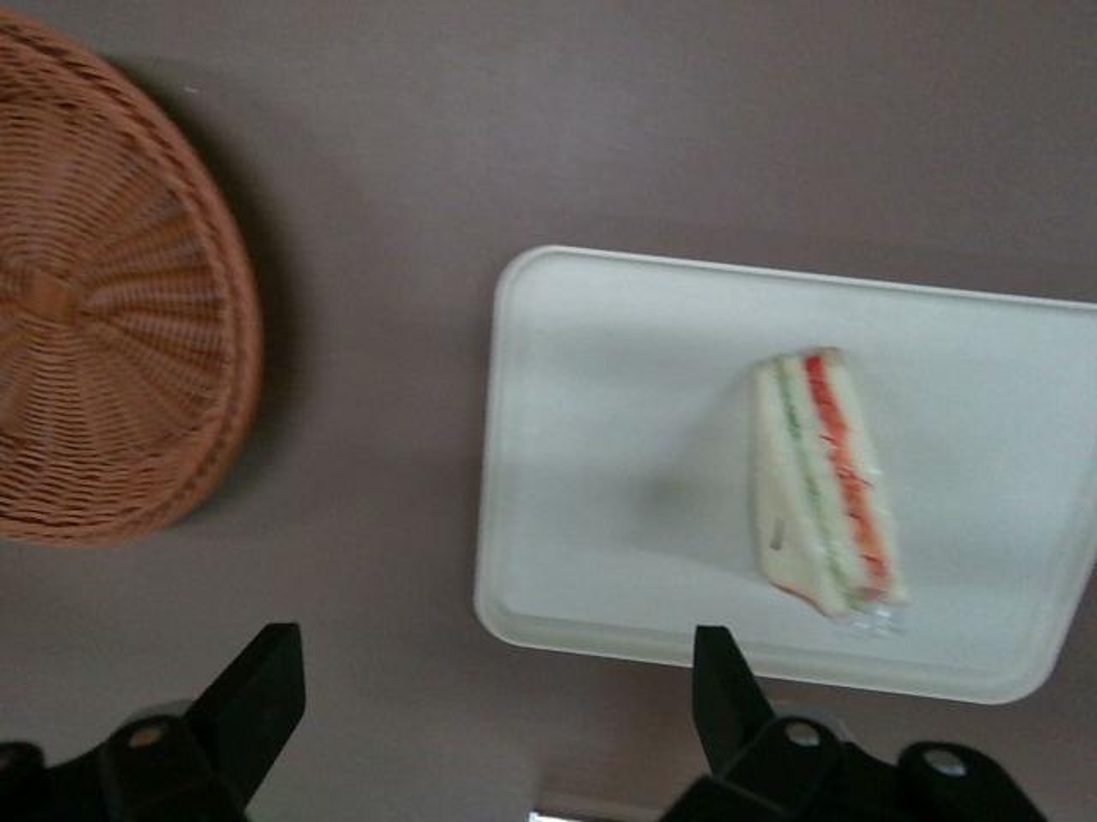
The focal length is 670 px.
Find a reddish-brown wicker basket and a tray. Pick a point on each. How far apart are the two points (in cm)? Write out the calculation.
Reddish-brown wicker basket: at (131, 346), depth ≈ 40.6 cm
Tray: at (619, 540), depth ≈ 43.4 cm
Difference across the image ≈ 32.7 cm
Depth difference = 43.4 − 40.6 = 2.8 cm
Total distance = √(difference across the image² + depth difference²) = √(32.7² + 2.8²) = 32.8 cm
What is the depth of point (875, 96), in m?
0.348
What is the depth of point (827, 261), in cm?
37.4
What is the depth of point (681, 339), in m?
0.392
